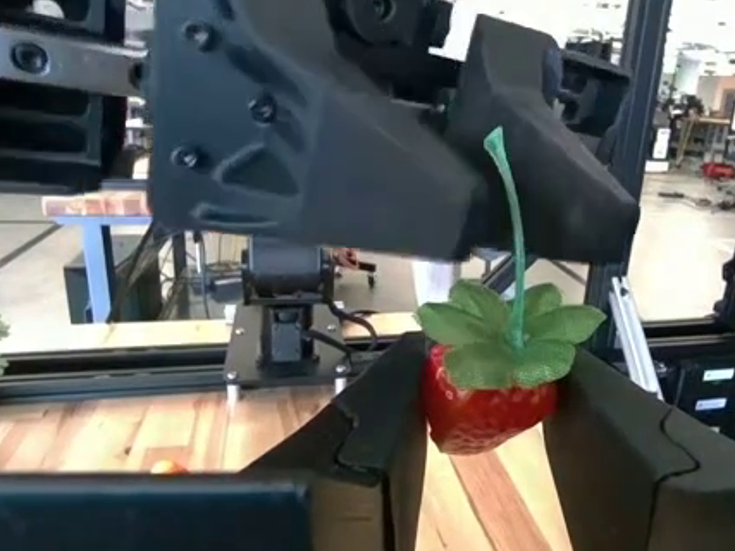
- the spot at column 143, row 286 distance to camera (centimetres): 216
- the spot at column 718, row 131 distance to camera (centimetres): 467
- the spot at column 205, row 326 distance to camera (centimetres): 73
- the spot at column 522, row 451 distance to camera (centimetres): 50
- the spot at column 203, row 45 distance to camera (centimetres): 11
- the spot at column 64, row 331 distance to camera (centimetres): 71
